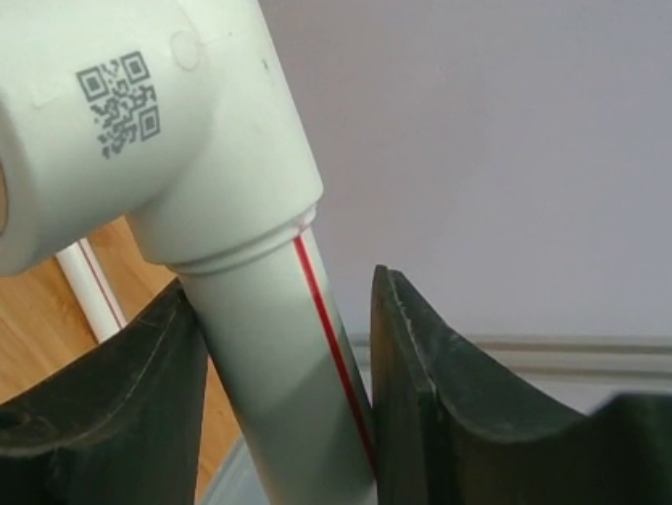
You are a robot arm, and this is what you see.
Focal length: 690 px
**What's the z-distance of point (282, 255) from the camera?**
115 mm.

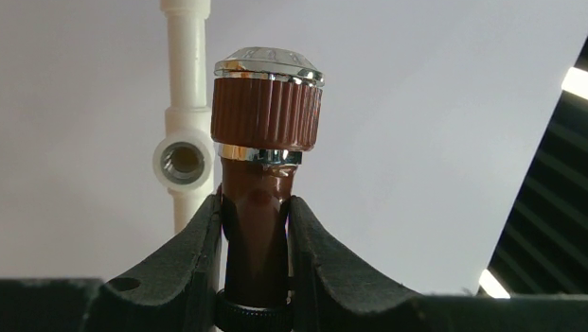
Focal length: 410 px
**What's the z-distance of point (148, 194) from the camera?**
578 mm.

